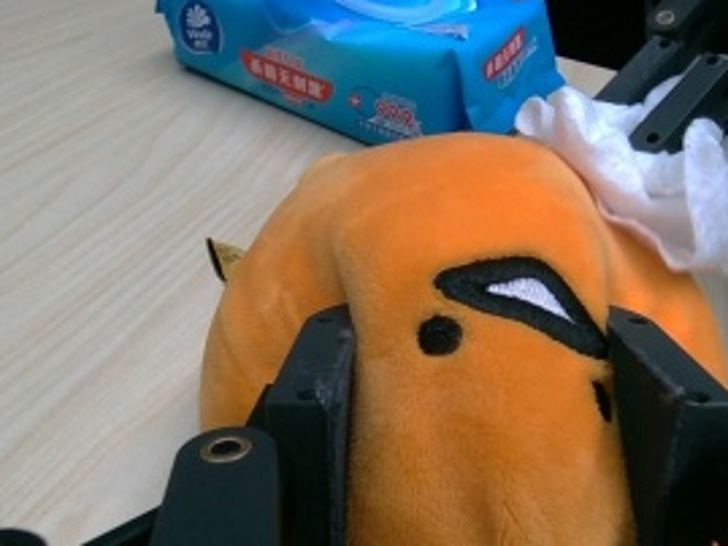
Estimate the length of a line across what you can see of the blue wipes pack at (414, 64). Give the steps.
Real span ≈ 21.8 cm
Endpoints: (182, 64), (556, 64)
Apparent span = 556 - 182 = 374 px
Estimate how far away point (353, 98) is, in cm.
29.5
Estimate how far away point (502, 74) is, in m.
0.29
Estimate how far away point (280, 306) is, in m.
0.11
